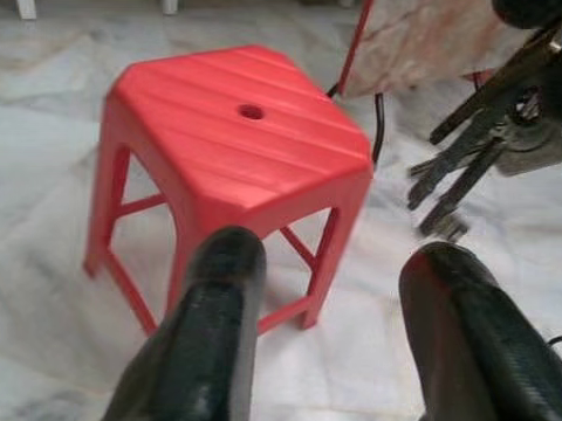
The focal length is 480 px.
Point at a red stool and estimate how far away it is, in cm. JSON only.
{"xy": [237, 138], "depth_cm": 56.6}
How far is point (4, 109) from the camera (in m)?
1.030
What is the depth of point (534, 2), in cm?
11.4
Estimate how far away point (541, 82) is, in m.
0.116
